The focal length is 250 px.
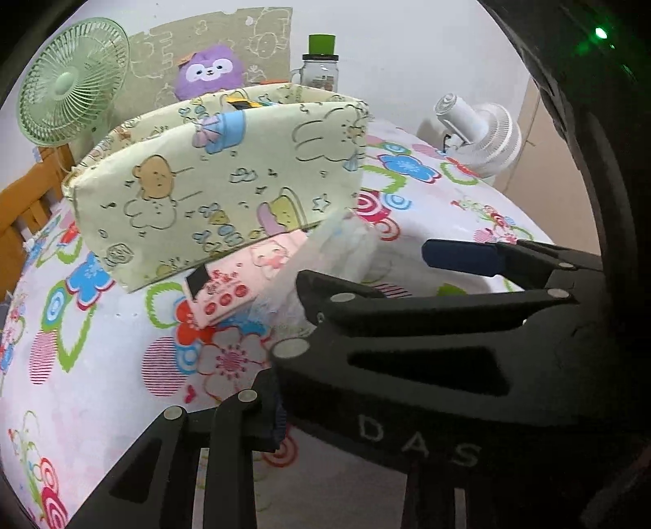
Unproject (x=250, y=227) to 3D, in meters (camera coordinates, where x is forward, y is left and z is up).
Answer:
(0.157, 0.052, 0.038)

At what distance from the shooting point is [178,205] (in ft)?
0.38

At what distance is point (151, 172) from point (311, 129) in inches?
3.57

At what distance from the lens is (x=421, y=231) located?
20.0 cm

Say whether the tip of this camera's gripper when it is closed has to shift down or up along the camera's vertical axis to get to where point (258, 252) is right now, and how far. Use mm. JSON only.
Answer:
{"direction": "up", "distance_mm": 56}

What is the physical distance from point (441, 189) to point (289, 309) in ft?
0.76

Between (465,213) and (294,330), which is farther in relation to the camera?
(465,213)

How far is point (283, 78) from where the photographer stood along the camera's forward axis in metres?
0.43

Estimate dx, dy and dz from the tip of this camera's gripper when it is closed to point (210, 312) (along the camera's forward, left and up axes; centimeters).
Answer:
(0.4, 6.9, 1.8)

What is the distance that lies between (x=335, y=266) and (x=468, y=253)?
83mm

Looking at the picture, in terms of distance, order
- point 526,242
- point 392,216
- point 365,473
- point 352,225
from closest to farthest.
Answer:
point 365,473
point 526,242
point 352,225
point 392,216

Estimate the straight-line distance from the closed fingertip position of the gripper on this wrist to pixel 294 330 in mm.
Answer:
21

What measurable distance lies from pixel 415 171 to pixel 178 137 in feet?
0.89

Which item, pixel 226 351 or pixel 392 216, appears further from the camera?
pixel 392 216

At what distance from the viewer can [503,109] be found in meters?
0.47

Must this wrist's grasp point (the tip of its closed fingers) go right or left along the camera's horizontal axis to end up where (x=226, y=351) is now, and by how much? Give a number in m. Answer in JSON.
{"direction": "left", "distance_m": 0.056}

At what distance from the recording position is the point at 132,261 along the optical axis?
0.400ft

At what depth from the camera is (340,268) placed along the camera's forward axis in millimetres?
161

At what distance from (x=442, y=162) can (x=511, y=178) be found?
983mm

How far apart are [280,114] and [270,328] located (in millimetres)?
118

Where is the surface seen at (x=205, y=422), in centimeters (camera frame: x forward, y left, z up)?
(6.3, 3.8, -4.3)

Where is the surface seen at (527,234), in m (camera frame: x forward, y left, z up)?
(0.222, -0.235, 0.059)

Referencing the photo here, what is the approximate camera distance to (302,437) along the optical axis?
0.10 m

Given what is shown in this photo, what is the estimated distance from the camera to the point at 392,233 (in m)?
0.20

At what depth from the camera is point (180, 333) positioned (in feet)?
0.43

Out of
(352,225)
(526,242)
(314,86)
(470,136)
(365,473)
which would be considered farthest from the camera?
(470,136)

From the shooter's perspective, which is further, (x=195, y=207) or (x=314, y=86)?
(x=314, y=86)
